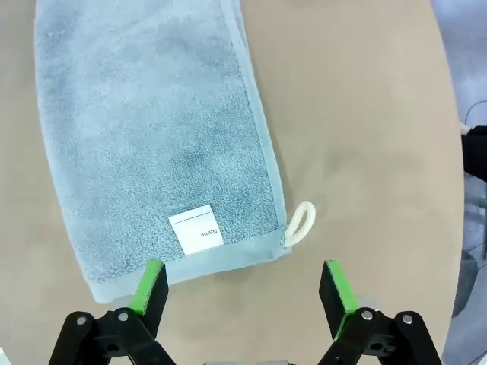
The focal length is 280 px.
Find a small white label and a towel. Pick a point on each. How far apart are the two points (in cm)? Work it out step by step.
Small white label: pixel (196, 230), depth ~ 20.2 cm
Towel: pixel (160, 151), depth ~ 19.1 cm
Offset in the image plane ~ 6.3 cm
Depth offset = 20.2 - 19.1 = 1.1 cm
Straight-line distance = sqrt(offset in the image plane**2 + depth offset**2) = sqrt(6.3**2 + 1.1**2) = 6.4 cm
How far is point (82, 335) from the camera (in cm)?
7.7
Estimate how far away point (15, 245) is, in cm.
19.7
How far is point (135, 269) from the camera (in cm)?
20.5
